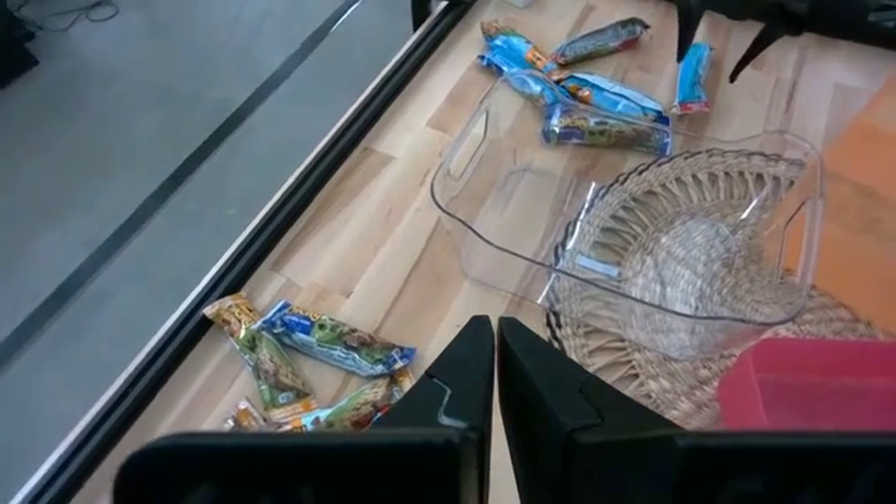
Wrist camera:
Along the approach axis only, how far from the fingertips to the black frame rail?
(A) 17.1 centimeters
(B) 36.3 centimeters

A

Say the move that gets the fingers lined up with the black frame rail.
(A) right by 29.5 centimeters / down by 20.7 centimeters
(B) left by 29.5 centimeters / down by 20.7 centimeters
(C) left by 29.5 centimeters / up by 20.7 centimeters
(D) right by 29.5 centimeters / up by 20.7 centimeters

B

